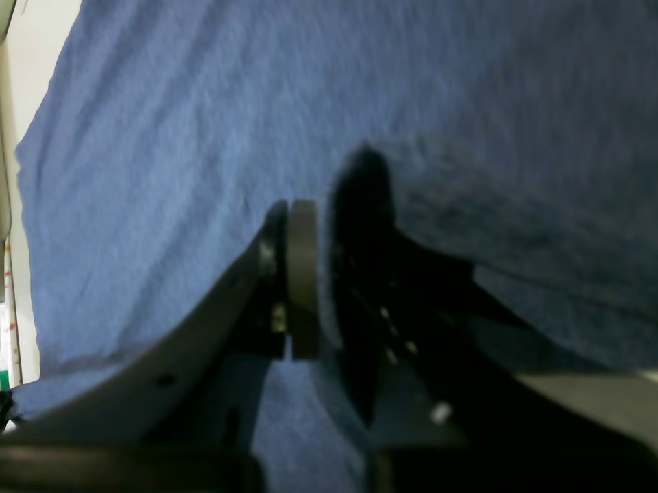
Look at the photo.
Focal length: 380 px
What's the distance between point column 270, row 83 and point column 54, row 216? Measure in m.
Answer: approximately 0.374 m
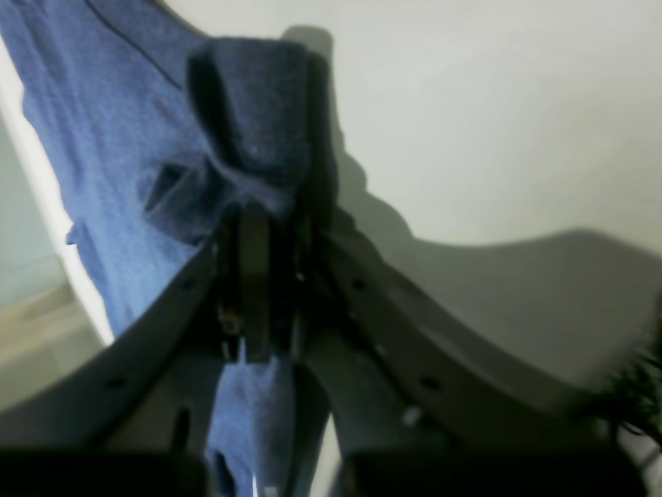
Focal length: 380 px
What's the distance between point column 71, row 359 and point column 58, row 250? Measure in m.
Answer: approximately 0.242 m
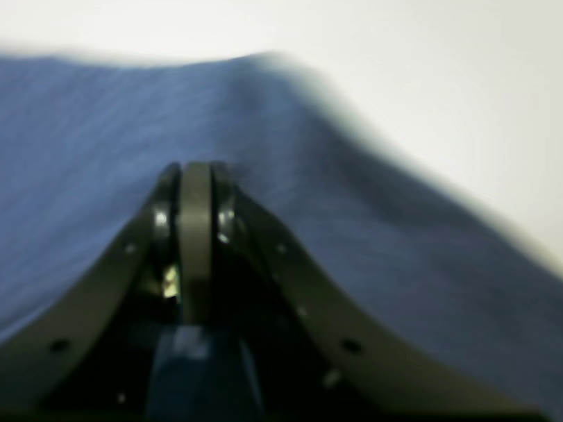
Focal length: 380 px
What's the distance between point column 549, row 13 and point column 434, row 322? Measure in m.
Answer: approximately 0.146 m
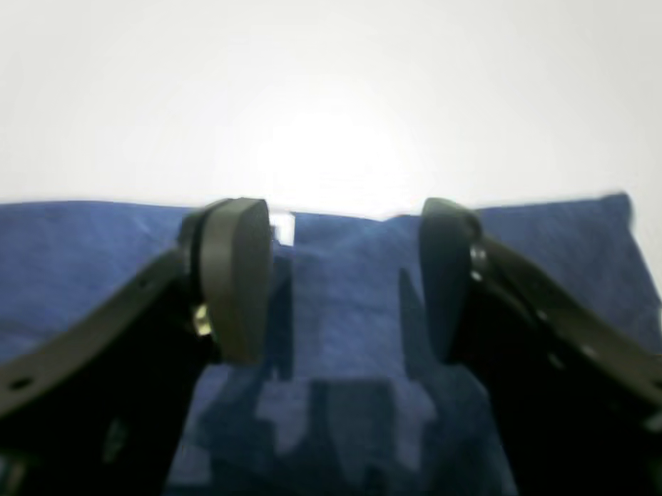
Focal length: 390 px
What's the distance between point column 28, row 164 and point column 219, row 147? Measure in m.
Answer: approximately 0.089 m
